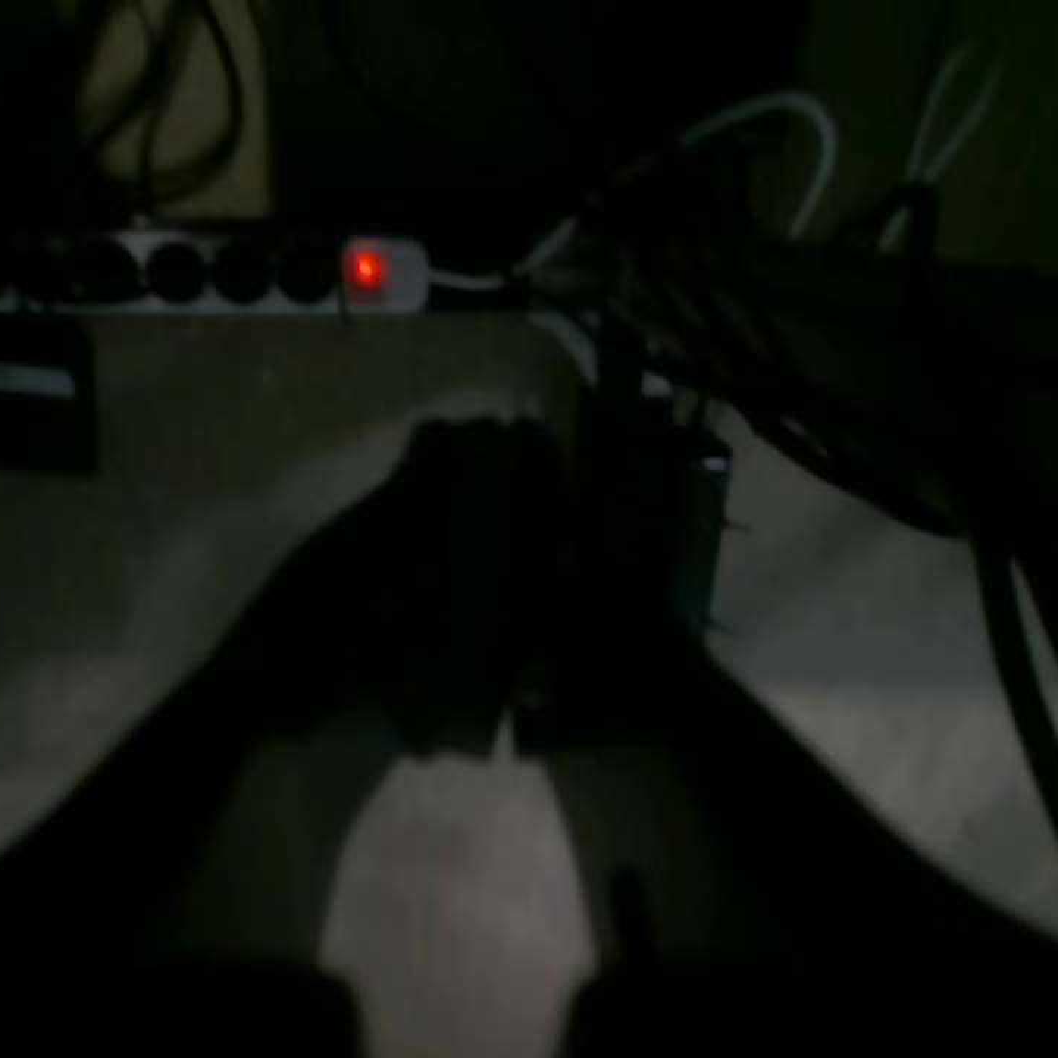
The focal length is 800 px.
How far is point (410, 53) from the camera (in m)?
0.57
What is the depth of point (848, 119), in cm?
61.3
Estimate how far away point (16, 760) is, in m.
0.80
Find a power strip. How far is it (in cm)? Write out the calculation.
Location: (147, 269)
Endpoints: (178, 229), (178, 315)
Size in the image = 315 - 229 = 86 px
True size ≈ 5.5 cm
Depth = focal length * true size / size in the image = 800 * 5.5 / 86 = 51.2 cm
